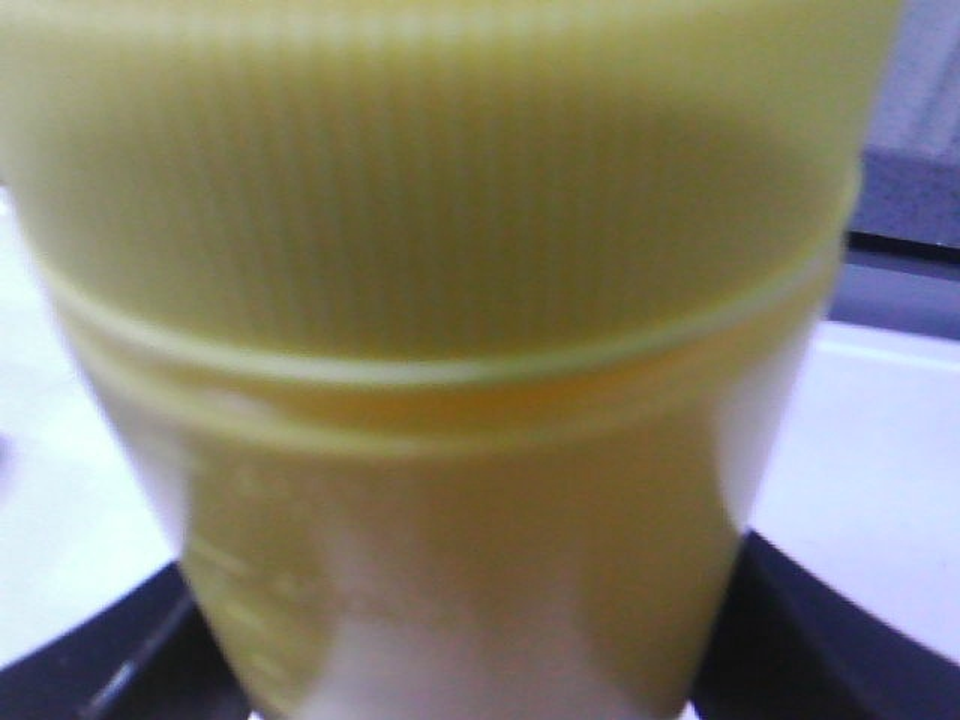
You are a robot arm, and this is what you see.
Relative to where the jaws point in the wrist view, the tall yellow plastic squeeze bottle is five centimetres up.
